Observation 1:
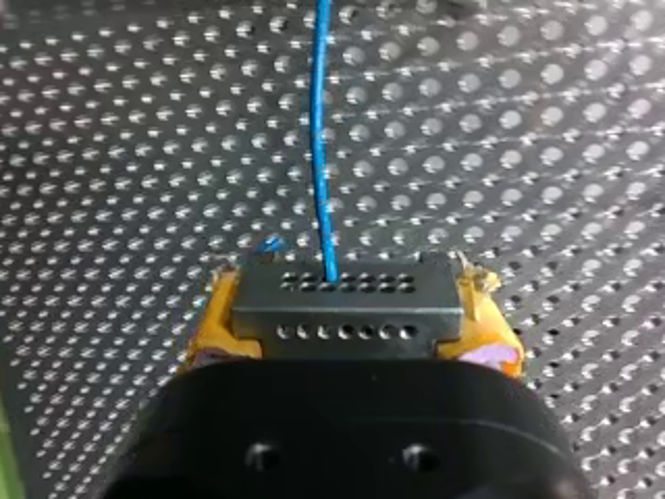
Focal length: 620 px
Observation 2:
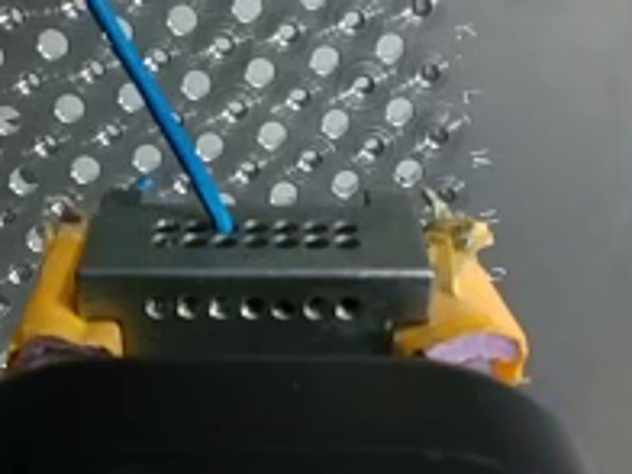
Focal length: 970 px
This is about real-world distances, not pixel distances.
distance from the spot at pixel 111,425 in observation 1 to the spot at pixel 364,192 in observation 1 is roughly 26.3cm
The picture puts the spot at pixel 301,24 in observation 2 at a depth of 31.5cm.
